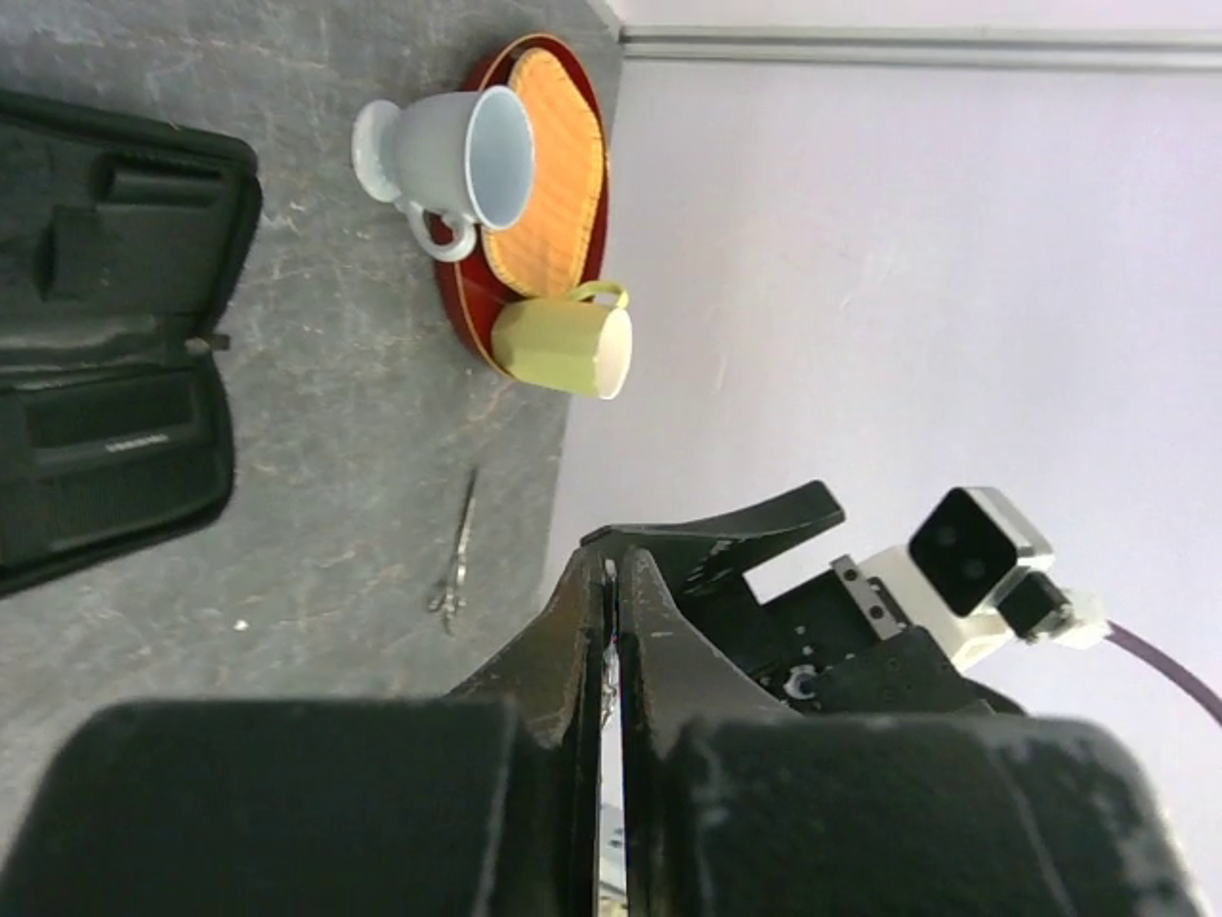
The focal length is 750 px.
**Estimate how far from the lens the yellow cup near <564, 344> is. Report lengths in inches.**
25.3 inches or so.

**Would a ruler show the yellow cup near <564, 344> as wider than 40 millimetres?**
yes

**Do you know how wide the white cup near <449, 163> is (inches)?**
roughly 4.5 inches

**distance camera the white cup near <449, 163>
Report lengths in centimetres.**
Roughly 45.0 centimetres.

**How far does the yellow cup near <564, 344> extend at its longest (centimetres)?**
12.5 centimetres or so.

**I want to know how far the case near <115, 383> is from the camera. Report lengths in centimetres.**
About 35.5 centimetres.

